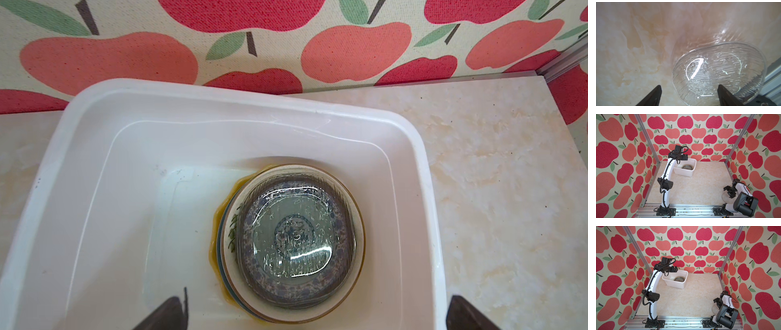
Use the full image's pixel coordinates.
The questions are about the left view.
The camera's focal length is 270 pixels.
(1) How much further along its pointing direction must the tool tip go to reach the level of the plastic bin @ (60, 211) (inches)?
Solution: Around 4.4 inches forward.
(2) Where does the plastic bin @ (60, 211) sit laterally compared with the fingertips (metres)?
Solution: About 0.198 metres left, I think.
